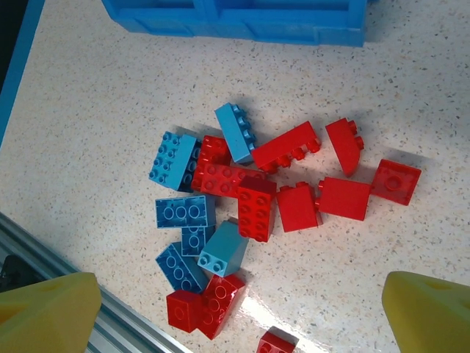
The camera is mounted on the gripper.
In the camera image, which side of the long blue brick seen at (192, 211), right or left, is the one farther from the gripper? Return JSON. Answer: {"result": "left"}
A horizontal line sweeps down the photo from the top edge. Which of the long blue brick seen at (192, 211) or the red lego seen at (275, 154) does it touch first? Return JSON. Answer: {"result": "the red lego"}
Which way would a fan aimed from the long blue brick seen at (192, 211) at the red lego seen at (275, 154) push the air, right or left as seen by the camera? Return JSON. Answer: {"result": "right"}
